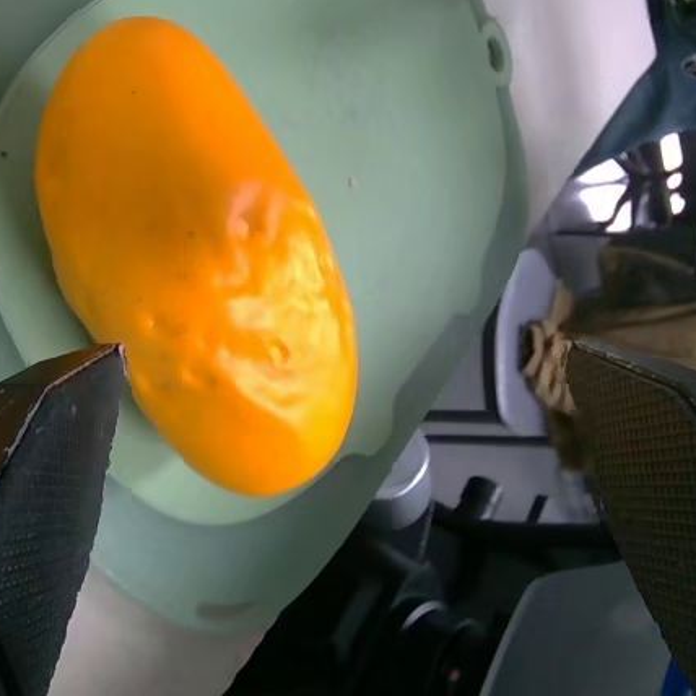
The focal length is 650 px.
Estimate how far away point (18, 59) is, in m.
0.14
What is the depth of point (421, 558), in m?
0.42
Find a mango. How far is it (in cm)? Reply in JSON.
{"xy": [195, 251], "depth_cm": 11.8}
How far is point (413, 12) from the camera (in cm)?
27.3
